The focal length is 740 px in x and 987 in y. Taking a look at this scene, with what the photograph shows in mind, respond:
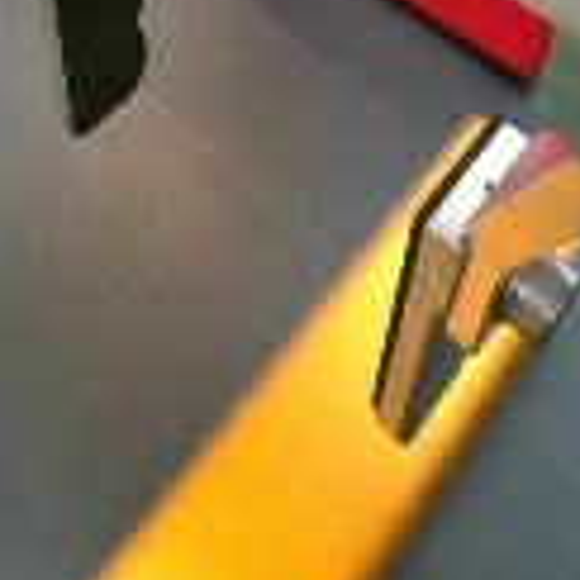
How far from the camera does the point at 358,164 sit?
263mm

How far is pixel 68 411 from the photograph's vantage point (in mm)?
205

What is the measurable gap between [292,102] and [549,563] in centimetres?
14.6

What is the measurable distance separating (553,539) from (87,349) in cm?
13.6

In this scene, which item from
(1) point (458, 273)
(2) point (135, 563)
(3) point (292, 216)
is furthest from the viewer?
(3) point (292, 216)

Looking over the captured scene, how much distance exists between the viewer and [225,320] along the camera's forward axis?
0.226 meters

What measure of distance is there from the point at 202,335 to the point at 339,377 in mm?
60

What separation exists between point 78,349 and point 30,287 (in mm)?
24

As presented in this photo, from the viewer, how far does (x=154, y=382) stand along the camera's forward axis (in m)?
0.213

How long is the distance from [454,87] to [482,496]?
126 millimetres

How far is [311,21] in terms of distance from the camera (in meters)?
0.298

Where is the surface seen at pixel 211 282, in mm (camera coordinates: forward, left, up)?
(232, 25, 1)

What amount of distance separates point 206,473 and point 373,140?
0.137 m

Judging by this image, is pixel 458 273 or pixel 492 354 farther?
pixel 492 354

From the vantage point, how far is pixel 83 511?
0.191m

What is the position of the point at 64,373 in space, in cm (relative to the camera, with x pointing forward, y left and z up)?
(21.1, 6.6, -1.8)

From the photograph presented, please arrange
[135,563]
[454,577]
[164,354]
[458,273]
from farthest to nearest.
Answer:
1. [164,354]
2. [454,577]
3. [135,563]
4. [458,273]

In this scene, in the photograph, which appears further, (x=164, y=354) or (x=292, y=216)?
(x=292, y=216)

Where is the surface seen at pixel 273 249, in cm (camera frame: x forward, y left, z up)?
(24.1, 0.6, 0.9)

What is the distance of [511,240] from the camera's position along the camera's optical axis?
0.332 ft

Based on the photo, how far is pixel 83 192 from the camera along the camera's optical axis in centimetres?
24.5

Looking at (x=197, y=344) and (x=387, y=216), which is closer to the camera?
(x=197, y=344)

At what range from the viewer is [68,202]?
0.795 feet
